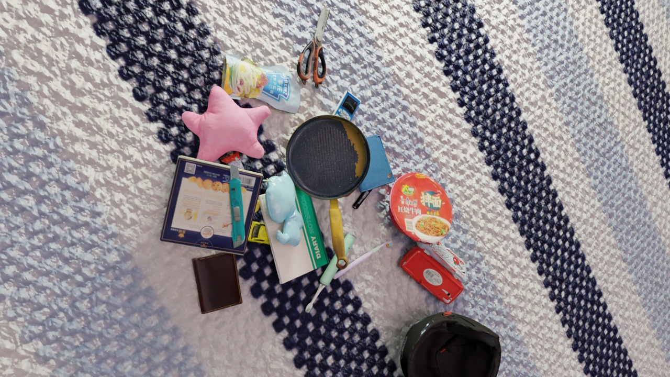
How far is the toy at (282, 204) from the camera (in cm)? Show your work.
Edge pixels: (276, 175), (293, 246)
Actual size parallel to the image plane ≈ 16.2 cm
Apparent size = √((293 - 276)² + (246 - 175)²) = 73 px
Focal length ≈ 480 px
Depth = focal length · actual size / apparent size = 480 · 16.2 / 73 = 106.5 cm
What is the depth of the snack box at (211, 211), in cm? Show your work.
Edge pixels: (221, 164), (202, 248)
Actual size parallel to the image plane ≈ 18.2 cm
Apparent size = √((221 - 202)² + (248 - 164)²) = 86 px
Depth = focal length · actual size / apparent size = 480 · 18.2 / 86 = 101.6 cm
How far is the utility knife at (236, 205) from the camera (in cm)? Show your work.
Edge pixels: (233, 164), (238, 247)
Actual size parallel to the image plane ≈ 17.4 cm
Apparent size = √((238 - 233)² + (247 - 164)²) = 83 px
Depth = focal length · actual size / apparent size = 480 · 17.4 / 83 = 100.6 cm
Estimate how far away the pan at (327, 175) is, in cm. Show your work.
Edge pixels: (287, 144), (347, 261)
Actual size parallel to the image plane ≈ 30.8 cm
Apparent size = √((347 - 287)² + (261 - 144)²) = 131 px
Depth = focal length · actual size / apparent size = 480 · 30.8 / 131 = 112.9 cm
